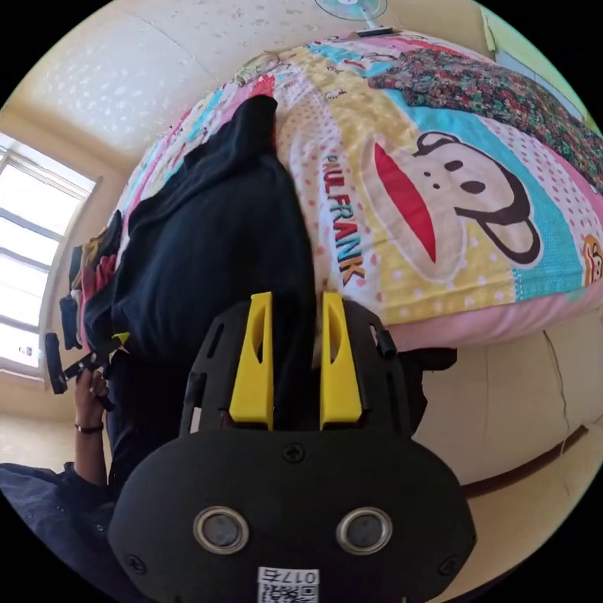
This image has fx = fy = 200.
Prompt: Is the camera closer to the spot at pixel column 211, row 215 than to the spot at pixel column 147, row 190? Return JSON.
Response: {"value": true}

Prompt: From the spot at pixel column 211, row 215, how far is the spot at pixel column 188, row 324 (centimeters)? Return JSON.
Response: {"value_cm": 15.6}

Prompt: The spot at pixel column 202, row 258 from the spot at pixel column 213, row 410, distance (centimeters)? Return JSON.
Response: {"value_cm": 22.1}

